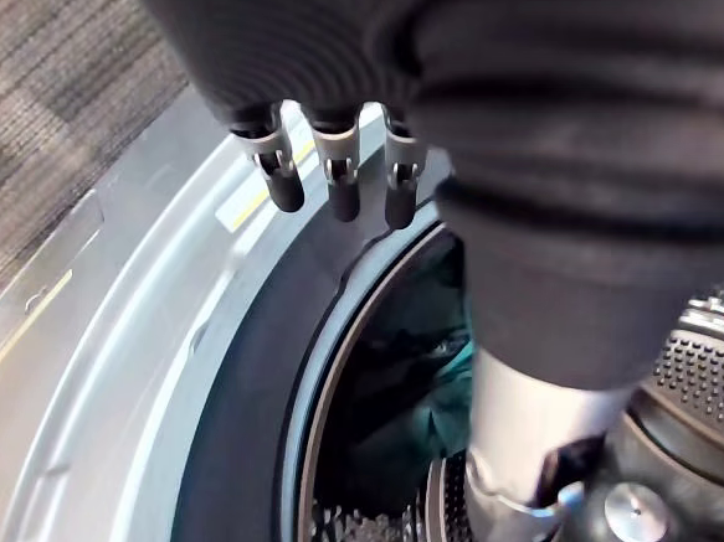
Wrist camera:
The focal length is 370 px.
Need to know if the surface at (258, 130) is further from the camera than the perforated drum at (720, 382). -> No.
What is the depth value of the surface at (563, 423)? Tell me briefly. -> The range from the camera to the surface at (563, 423) is 68 millimeters.
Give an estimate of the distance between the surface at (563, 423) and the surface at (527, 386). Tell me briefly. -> The surface at (527, 386) lies at a distance from the surface at (563, 423) of about 12 millimeters.
